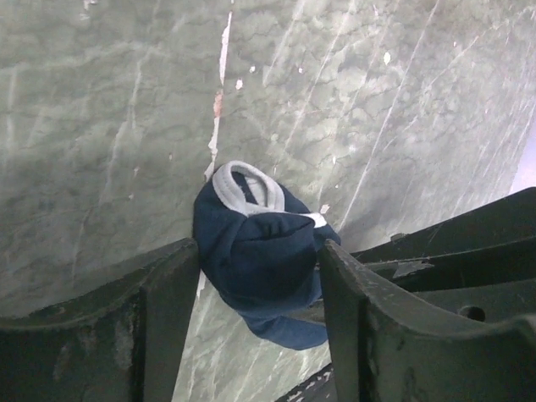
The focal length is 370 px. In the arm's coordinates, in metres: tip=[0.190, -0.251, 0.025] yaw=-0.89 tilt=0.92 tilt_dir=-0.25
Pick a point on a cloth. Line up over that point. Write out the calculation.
Cloth: pixel (262, 236)
Going straight down, the gripper lands at: (255, 244)
Error right in the image ≈ 0.003 m
Error up in the image ≈ 0.002 m
Image right, in the arm's axes = (cos(yaw), sin(yaw)) = (cos(-0.89), sin(-0.89)) = (0.629, -0.777)
Image up, in the arm's axes = (-sin(yaw), cos(yaw)) = (0.777, 0.629)
Move = error right × image right + error up × image up = 0.003 × (0.629, -0.777) + 0.002 × (0.777, 0.629) = (0.003, -0.001) m
Goal = tip + move = (0.190, -0.251) + (0.003, -0.001) = (0.193, -0.252) m
Length of the move = √(0.003² + (-0.001)²) = 0.003 m
Lined up before the move (within 0.02 m)? 0.003 < 0.02, so yes
